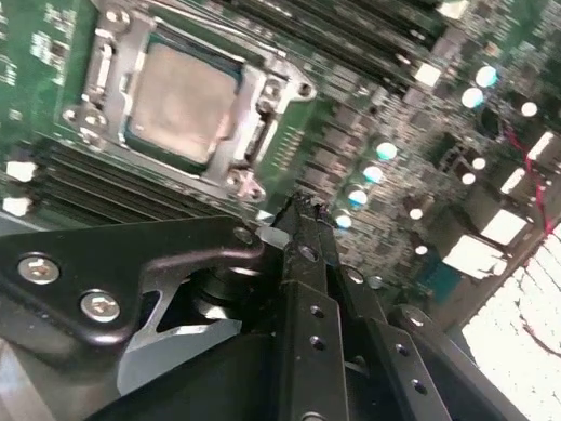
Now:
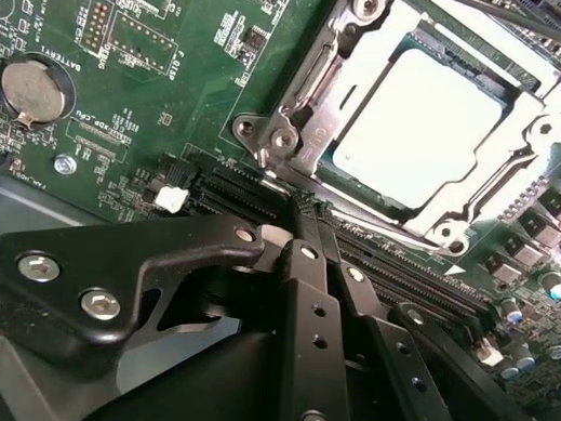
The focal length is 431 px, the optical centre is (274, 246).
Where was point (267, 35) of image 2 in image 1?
[66, 46]
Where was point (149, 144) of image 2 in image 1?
[9, 135]
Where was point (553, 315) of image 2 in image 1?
[358, 248]
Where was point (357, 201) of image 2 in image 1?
[160, 162]
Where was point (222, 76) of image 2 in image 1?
[44, 79]
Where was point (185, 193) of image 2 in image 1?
[33, 166]
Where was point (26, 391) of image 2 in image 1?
on the gripper
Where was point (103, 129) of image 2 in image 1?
out of view
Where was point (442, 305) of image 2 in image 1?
hidden
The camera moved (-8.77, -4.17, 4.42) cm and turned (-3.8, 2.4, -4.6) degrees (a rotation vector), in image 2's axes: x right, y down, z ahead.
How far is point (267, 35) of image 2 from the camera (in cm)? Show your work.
In image 1: (66, 46)
Lens distortion: small
Without the rotation = (66, 46) rotated by (3.8, -2.4, 4.6) degrees = (54, -13)
Disparity in x = 54 - 267 = -213 px
Pixels from centre = 54 - 274 = -220 px
Depth = (focal length × move right - pixels from centre × move ahead) / disparity = (431 × (-8.77) - (-220) × 4.42) / (-213) = (-3779.87 - (-972.4)) / (-213) = -2807.47 / (-213) = 13.2 cm
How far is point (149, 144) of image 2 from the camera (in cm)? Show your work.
In image 1: (9, 135)
Lens distortion: small
Without the rotation = (9, 135) rotated by (3.8, -2.4, 4.6) degrees = (-11, 78)
Disparity in x = -11 - 149 = -160 px
Pixels from centre = -11 - 274 = -285 px
Depth = (focal length × move right - pixels from centre × move ahead) / disparity = (431 × (-8.77) - (-285) × 4.42) / (-160) = (-3779.87 - (-1259.7)) / (-160) = -2520.17 / (-160) = 15.8 cm
